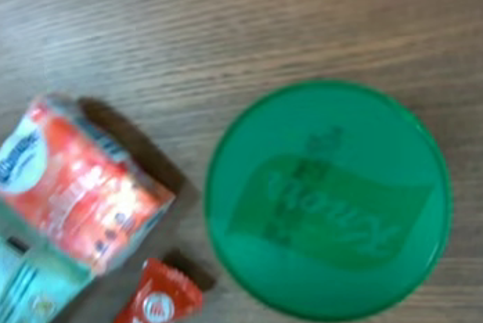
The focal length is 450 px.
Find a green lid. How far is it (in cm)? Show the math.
Position in the image: (328, 203)
Endpoints: (206, 185), (450, 216)
Span in pixels = √((450 − 206)² + (216 − 185)²) = 246 px
Physical span ≈ 6.3 cm
Depth = focal length × physical span / span in pixels = 450 × 6.3 / 246 = 11.5 cm
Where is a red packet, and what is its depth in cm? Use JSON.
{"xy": [165, 301], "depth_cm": 21.0}
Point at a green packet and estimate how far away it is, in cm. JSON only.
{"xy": [6, 282], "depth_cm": 20.7}
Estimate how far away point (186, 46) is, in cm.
20.5
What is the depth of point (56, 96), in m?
0.205
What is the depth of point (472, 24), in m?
0.178
